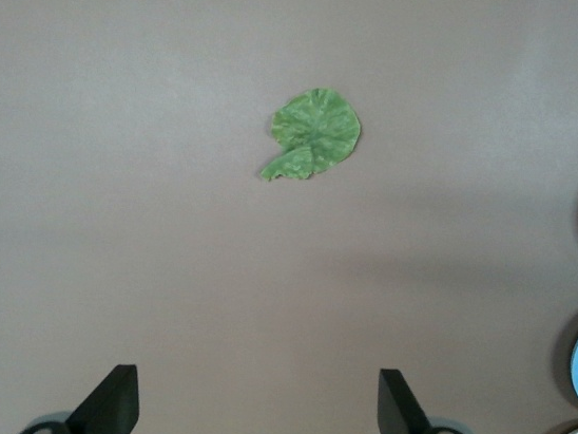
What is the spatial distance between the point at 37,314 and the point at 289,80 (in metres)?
0.521

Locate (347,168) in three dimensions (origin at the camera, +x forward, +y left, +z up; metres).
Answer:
(0.563, -0.080, 0.066)

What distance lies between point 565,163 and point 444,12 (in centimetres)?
25.4

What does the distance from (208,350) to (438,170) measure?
16.74 inches

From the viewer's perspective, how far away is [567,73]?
52.8 cm

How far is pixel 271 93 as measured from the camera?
552mm

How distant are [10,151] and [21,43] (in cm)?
14.9

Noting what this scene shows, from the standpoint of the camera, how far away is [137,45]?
1.812ft

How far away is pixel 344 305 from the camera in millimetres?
594

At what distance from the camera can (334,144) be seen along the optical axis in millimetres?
553

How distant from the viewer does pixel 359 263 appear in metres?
0.583

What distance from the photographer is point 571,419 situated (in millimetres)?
603

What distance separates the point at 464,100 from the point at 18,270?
690 mm

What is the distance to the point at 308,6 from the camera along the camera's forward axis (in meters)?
0.532

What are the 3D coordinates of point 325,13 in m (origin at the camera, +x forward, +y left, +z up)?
(0.533, -0.047, 0.261)

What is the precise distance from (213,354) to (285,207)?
25.4 cm

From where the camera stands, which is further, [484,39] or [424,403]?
[424,403]

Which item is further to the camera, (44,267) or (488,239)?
(44,267)

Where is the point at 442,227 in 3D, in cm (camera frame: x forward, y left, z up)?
(56.8, -21.3, -1.5)

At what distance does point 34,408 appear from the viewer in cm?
65.3

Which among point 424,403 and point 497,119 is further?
point 424,403
